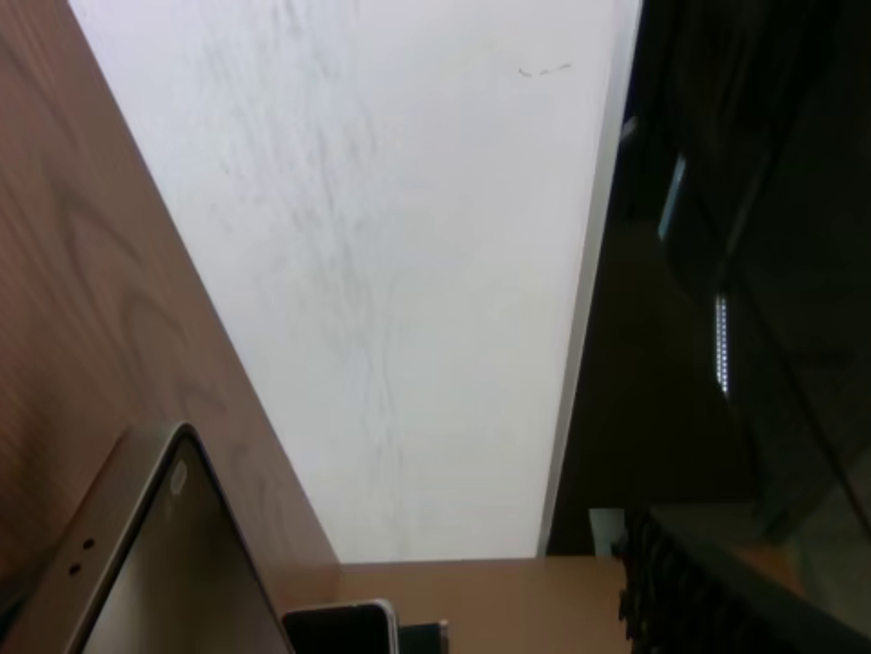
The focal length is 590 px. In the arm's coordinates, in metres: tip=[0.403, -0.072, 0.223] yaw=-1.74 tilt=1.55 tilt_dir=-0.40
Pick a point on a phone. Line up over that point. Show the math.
Phone: at (343, 627)
Where the gripper would land: left of the image
Offset right in the image ≈ 0.120 m
Offset up in the image ≈ 0.039 m
Image right, in the arm's axes = (cos(yaw), sin(yaw)) = (cos(-1.74), sin(-1.74)) = (-0.168, -0.986)
Image up, in the arm's axes = (-sin(yaw), cos(yaw)) = (0.986, -0.168)
Move = offset right * image right + offset up * image up = 0.120 * (-0.168, -0.986) + 0.039 * (0.986, -0.168) = (0.018, -0.125) m
Goal = tip + move = (0.403, -0.072) + (0.018, -0.125) = (0.421, -0.197) m
Length of the move = sqrt(0.018^2 + (-0.125)^2) = 0.126 m
Lined up already (within 0.02 m)? 0.126 >= 0.02, so no
